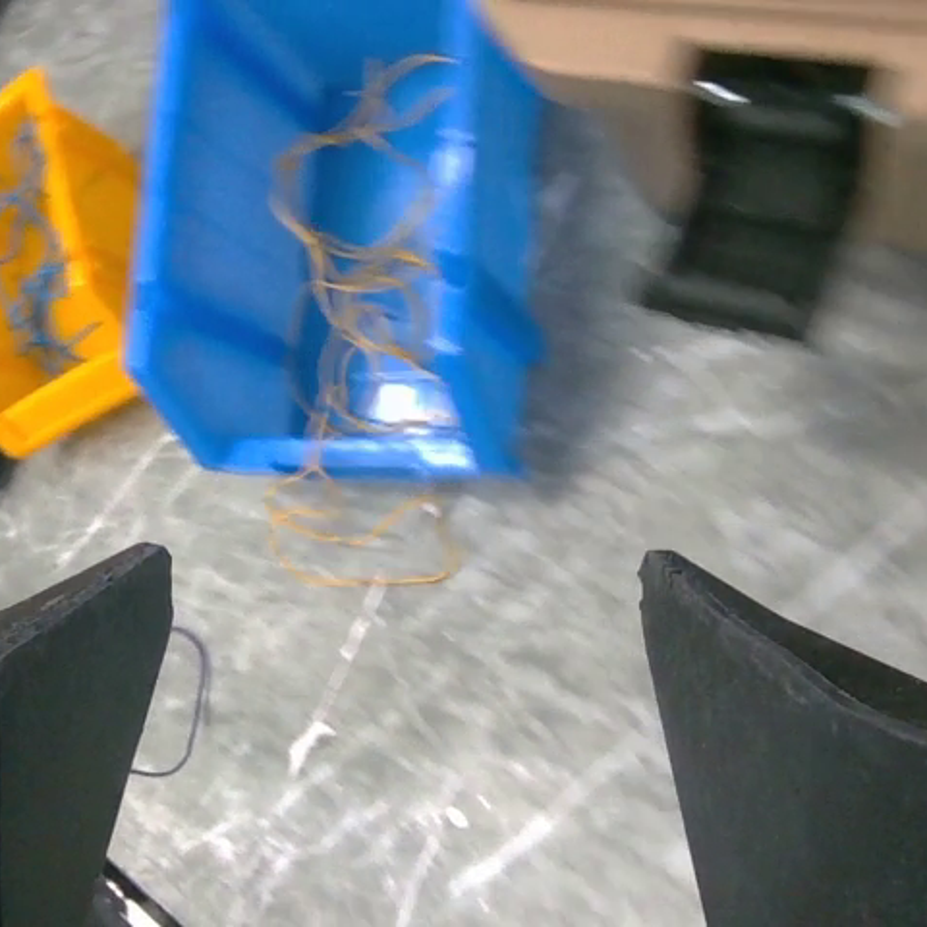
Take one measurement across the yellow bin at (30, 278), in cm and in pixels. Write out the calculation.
Real span ≈ 19.5 cm
Edge pixels: (1, 92), (56, 439)
Apparent span = √((56 − 1)² + (439 − 92)²) = 351 px
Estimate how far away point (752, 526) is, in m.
0.35
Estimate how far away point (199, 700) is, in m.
0.45
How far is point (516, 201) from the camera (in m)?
0.38
